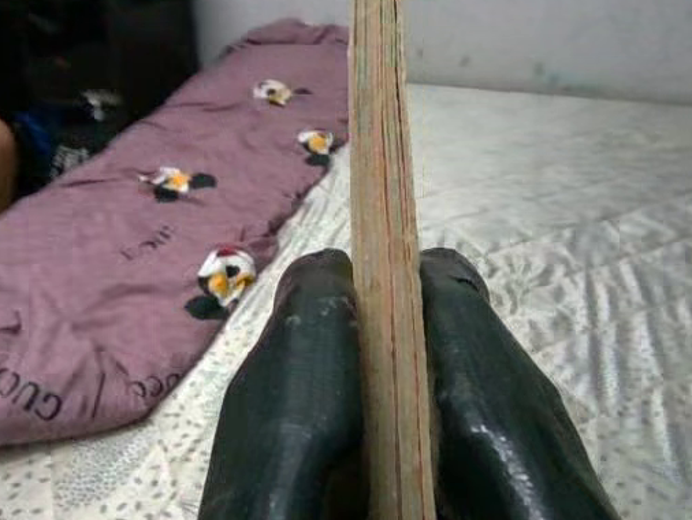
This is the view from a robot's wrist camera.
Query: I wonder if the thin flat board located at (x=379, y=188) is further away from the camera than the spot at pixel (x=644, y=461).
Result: no
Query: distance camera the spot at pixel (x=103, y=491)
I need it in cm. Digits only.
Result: 51.2
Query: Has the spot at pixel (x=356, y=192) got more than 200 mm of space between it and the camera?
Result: no
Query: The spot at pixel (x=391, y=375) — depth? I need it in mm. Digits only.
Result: 69
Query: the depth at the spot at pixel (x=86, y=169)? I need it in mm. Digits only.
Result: 1057
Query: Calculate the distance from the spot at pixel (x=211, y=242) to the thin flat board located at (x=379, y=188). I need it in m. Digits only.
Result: 0.757
